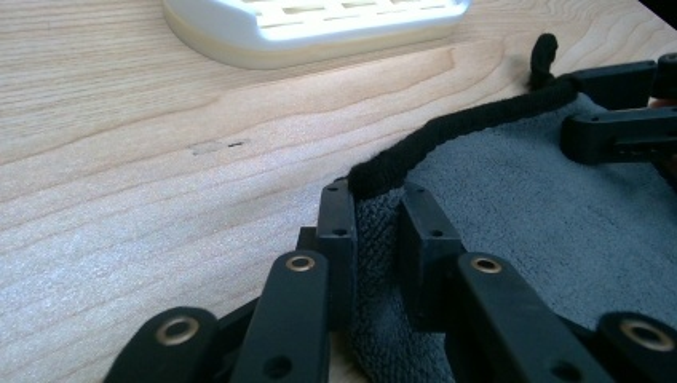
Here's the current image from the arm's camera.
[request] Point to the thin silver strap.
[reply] I don't see a thin silver strap.
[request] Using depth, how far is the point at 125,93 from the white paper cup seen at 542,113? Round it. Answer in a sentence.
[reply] No white paper cup in view, so I can't say.
